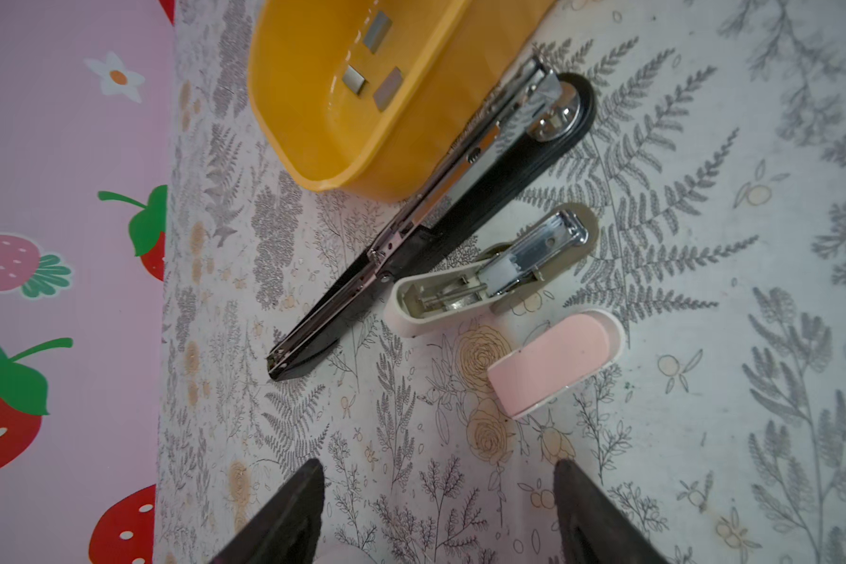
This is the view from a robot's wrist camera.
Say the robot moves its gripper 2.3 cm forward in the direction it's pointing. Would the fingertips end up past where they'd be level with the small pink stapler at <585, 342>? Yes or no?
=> No
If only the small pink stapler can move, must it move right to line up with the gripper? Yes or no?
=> No
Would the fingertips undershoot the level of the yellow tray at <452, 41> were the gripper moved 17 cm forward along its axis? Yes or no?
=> No
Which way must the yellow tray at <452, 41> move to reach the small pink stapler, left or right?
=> Right
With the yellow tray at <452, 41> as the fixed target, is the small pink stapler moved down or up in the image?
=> Up
